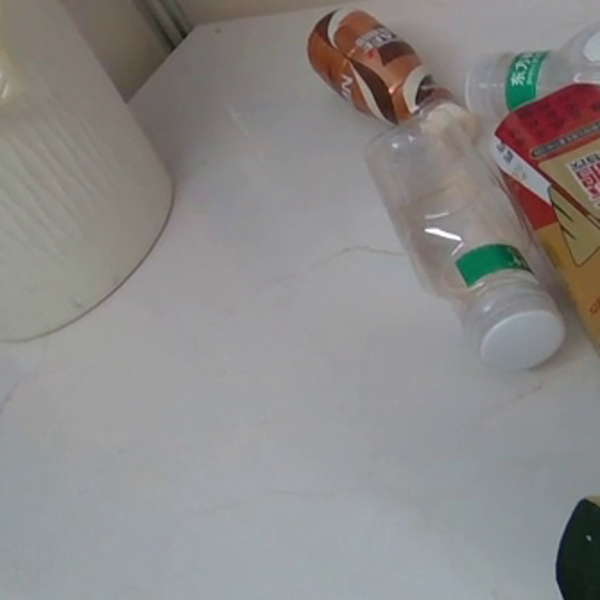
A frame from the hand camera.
### Is the green label at <491, 265> closer to the image's right edge than to its left edge?
(A) no (B) yes
B

### Would a small rightward step of the gripper, as seen by the wrist camera, shrink its side-to-side gap to the green label at <491, 265>?
(A) no (B) yes
B

